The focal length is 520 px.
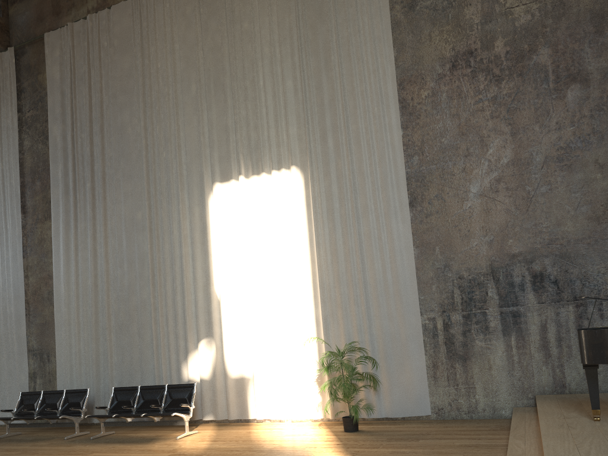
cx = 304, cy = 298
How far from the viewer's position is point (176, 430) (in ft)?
30.4

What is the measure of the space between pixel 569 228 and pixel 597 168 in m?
0.92

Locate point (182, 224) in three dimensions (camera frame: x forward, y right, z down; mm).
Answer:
(9950, -2315, -1408)

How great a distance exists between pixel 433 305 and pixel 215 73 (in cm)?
595

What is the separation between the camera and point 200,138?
9878 mm

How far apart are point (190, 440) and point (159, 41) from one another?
7.76 metres

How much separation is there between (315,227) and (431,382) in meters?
3.17

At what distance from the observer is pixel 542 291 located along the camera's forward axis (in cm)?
765

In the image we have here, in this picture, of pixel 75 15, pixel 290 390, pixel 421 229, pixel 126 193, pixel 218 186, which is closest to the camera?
pixel 421 229

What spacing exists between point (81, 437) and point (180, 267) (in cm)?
352

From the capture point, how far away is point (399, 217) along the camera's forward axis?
8.37m

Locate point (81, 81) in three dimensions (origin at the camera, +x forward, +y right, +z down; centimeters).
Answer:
(1120, -477, -465)

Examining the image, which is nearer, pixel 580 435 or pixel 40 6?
pixel 580 435

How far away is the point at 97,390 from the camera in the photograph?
10603 mm

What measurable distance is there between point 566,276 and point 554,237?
23.5 inches

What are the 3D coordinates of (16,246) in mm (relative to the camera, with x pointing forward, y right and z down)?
(11762, -6471, -1182)

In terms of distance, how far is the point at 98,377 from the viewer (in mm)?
10640

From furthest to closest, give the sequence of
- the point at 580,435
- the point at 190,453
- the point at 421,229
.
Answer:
the point at 421,229 → the point at 190,453 → the point at 580,435

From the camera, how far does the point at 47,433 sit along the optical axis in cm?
1021

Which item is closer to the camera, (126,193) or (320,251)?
(320,251)

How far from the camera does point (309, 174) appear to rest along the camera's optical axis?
9.02m

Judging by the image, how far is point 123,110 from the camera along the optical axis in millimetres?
10679

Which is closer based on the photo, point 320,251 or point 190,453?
point 190,453
